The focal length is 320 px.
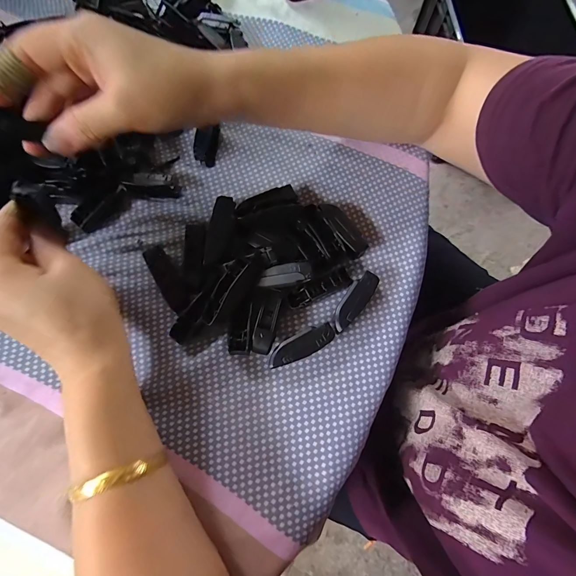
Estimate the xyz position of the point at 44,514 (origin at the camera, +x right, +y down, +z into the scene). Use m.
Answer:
(-0.166, 0.154, 0.221)

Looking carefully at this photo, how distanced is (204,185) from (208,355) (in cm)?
15.5

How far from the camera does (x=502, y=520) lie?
16.6 cm

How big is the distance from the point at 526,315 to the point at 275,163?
237mm

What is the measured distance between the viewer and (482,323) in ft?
0.845

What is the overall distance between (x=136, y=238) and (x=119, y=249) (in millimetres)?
17

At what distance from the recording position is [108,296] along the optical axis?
0.671ft

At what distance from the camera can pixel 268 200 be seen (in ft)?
0.891

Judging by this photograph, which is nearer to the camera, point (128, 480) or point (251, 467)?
point (128, 480)

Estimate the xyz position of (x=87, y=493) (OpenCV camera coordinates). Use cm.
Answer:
(-10.8, 11.1, 17.6)

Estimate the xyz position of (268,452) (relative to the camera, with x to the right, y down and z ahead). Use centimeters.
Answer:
(-1.4, 11.9, 23.6)

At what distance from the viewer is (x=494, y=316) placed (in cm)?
24.9

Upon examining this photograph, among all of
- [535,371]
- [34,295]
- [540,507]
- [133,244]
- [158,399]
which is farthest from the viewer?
[133,244]

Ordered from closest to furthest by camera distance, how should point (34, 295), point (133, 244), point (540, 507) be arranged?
point (540, 507), point (34, 295), point (133, 244)

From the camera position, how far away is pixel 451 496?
20.1cm

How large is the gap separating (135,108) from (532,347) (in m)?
0.292

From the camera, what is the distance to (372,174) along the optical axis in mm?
306

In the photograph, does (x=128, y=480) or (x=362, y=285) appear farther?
(x=362, y=285)

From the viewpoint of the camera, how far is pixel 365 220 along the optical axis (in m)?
0.294

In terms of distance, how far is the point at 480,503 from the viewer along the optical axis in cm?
18.0

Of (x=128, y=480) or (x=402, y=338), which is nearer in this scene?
(x=128, y=480)

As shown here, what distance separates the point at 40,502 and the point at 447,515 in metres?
0.269

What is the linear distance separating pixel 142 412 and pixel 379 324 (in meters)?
0.185
